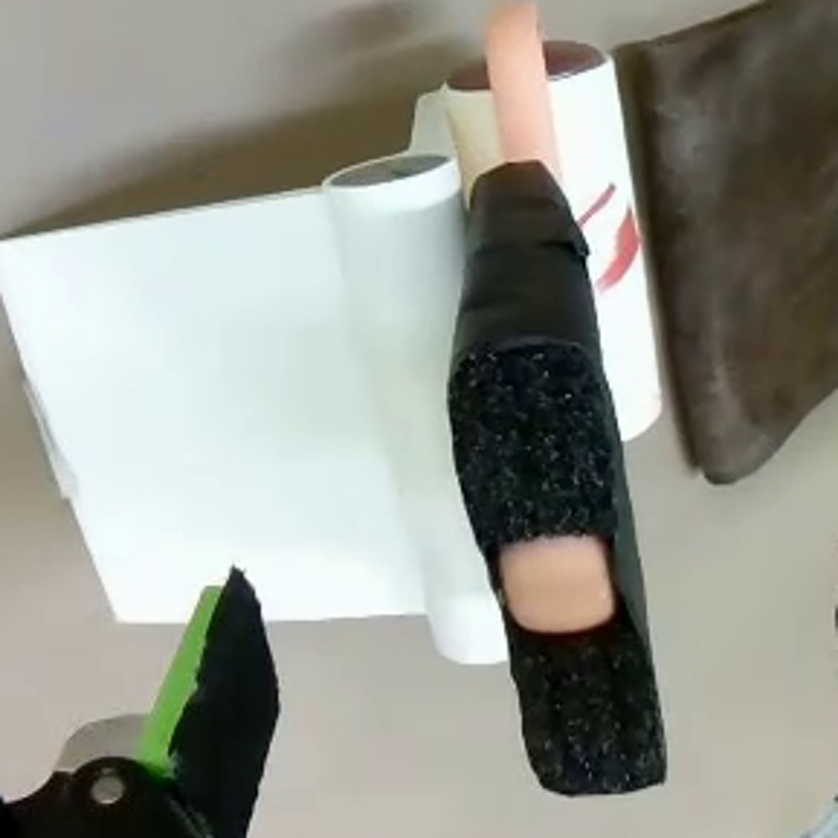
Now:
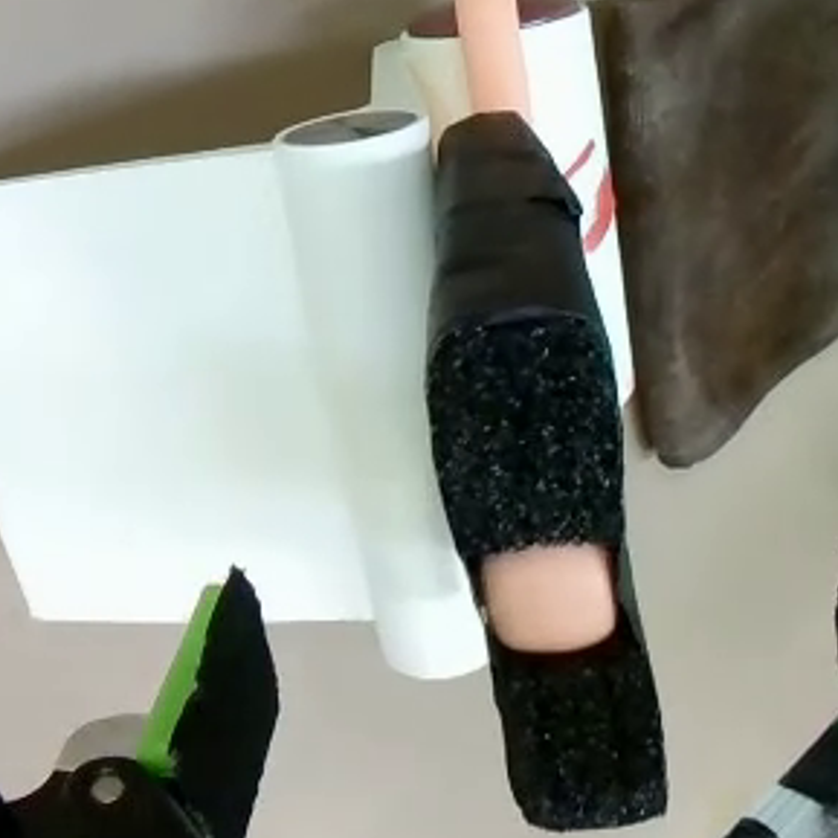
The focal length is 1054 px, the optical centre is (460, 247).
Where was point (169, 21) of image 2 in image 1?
[230, 81]
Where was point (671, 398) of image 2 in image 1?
[713, 417]
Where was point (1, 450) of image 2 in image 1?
[86, 468]
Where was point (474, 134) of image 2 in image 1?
[501, 183]
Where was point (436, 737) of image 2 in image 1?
[495, 743]
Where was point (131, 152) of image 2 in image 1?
[199, 199]
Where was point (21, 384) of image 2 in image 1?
[104, 407]
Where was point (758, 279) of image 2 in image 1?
[794, 303]
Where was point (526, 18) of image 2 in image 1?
[554, 71]
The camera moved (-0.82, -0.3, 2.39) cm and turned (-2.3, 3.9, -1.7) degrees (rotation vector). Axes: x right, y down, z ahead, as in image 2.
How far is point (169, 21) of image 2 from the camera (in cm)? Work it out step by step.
In image 1: (230, 81)
Lens distortion: too large to triangulate
Depth ≈ 22.7 cm
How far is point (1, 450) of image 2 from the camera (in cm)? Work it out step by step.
In image 1: (86, 468)
Lens distortion: too large to triangulate
Depth ≈ 20.6 cm
